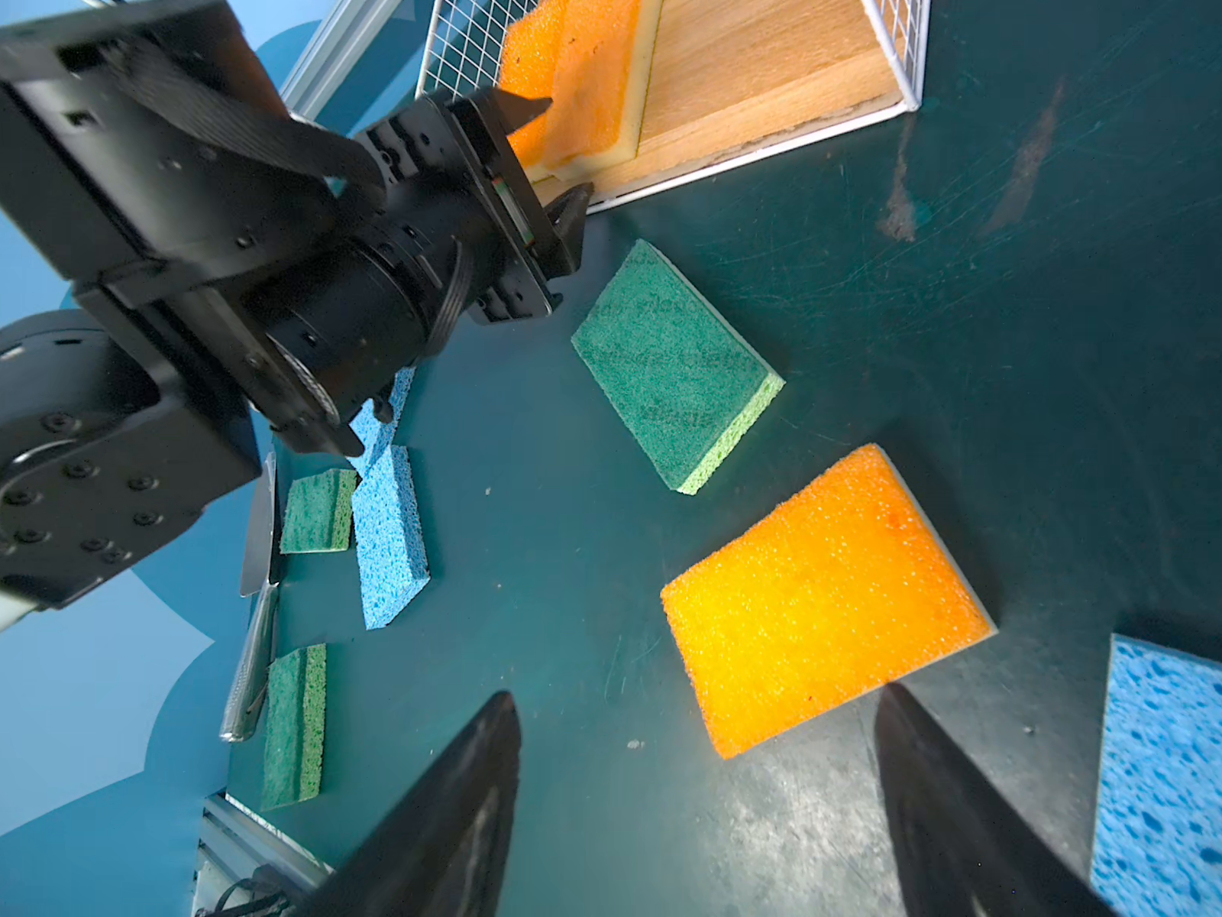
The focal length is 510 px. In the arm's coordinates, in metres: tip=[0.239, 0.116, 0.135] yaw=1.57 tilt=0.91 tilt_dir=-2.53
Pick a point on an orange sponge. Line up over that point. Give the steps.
Orange sponge: pixel (837, 600)
Spot straight below the gripper: (872, 650)
Gap right in the picture ≈ -0.011 m
Gap up in the picture ≈ 0.016 m
Picture right, in the arm's axes = (cos(yaw), sin(yaw)) = (cos(1.57), sin(1.57)) = (0.001, 1.000)
Picture up, in the arm's axes = (-sin(yaw), cos(yaw)) = (-1.000, 0.001)
Move = gap right × picture right + gap up × picture up = -0.011 × (0.001, 1.000) + 0.016 × (-1.000, 0.001) = (-0.016, -0.011) m
New position = tip + move = (0.239, 0.116) + (-0.016, -0.011) = (0.223, 0.105) m
Length of the move = √((-0.016)² + (-0.011)²) = 0.019 m
Lined up already (within 0.02 m)? 0.019 < 0.02, so yes
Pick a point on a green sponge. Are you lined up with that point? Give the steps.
Green sponge: pixel (690, 387)
Spot straight below the gripper: (872, 650)
Gap right in the picture ≈ -0.077 m
Gap up in the picture ≈ 0.105 m
Picture right, in the arm's axes = (cos(yaw), sin(yaw)) = (cos(1.57), sin(1.57)) = (0.001, 1.000)
Picture up, in the arm's axes = (-sin(yaw), cos(yaw)) = (-1.000, 0.001)
Move = gap right × picture right + gap up × picture up = -0.077 × (0.001, 1.000) + 0.105 × (-1.000, 0.001) = (-0.105, -0.077) m
New position = tip + move = (0.239, 0.116) + (-0.105, -0.077) = (0.134, 0.039) m
Length of the move = √((-0.105)² + (-0.077)²) = 0.130 m
Lined up (within 0.02 m)? 0.130 ≥ 0.02, so no
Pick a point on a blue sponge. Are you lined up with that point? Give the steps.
Blue sponge: pixel (384, 504)
Spot straight below the gripper: (872, 650)
Gap right in the picture ≈ -0.395 m
Gap up in the picture ≈ 0.072 m
Picture right, in the arm's axes = (cos(yaw), sin(yaw)) = (cos(1.57), sin(1.57)) = (0.001, 1.000)
Picture up, in the arm's axes = (-sin(yaw), cos(yaw)) = (-1.000, 0.001)
Move = gap right × picture right + gap up × picture up = -0.395 × (0.001, 1.000) + 0.072 × (-1.000, 0.001) = (-0.072, -0.395) m
New position = tip + move = (0.239, 0.116) + (-0.072, -0.395) = (0.167, -0.279) m
Length of the move = √((-0.072)² + (-0.395)²) = 0.402 m
Lined up (within 0.02 m)? 0.402 ≥ 0.02, so no
